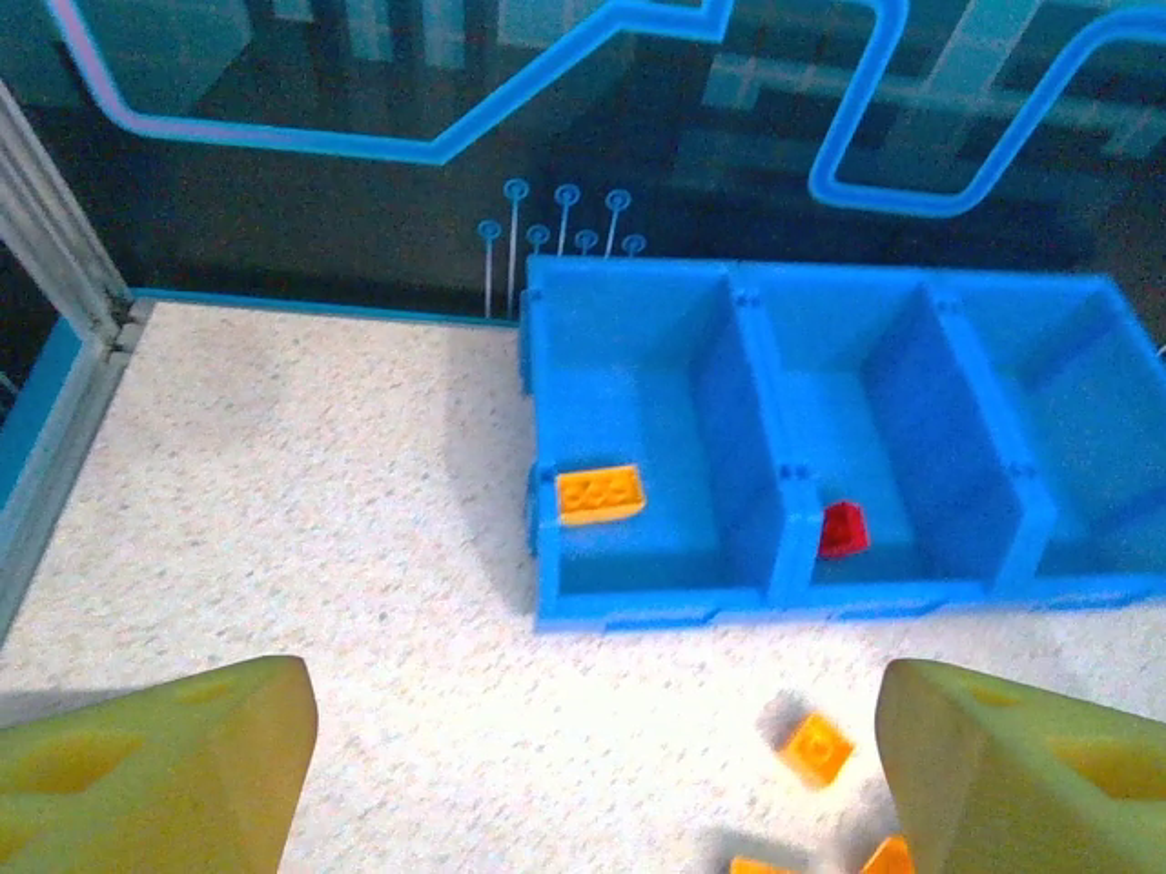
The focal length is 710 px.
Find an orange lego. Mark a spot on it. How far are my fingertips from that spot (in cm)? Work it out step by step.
Where the fingertips would meet: pixel (592, 696), depth ~ 9.3 cm
Orange lego: pixel (602, 492), depth ~ 49.9 cm
Forward = object depth - fingertip depth = 49.9 - 9.3 = 40.6 cm
Right of the fingertips ~ 1.2 cm
Down from the fingertips ~ 0.5 cm
Total distance = sqrt(forward**2 + right**2 + down**2) = sqrt(40.6**2 + 1.2**2 + 0.5**2) = 40.6 cm
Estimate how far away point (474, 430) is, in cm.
54.1
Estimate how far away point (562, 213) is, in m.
0.525
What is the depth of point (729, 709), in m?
0.455
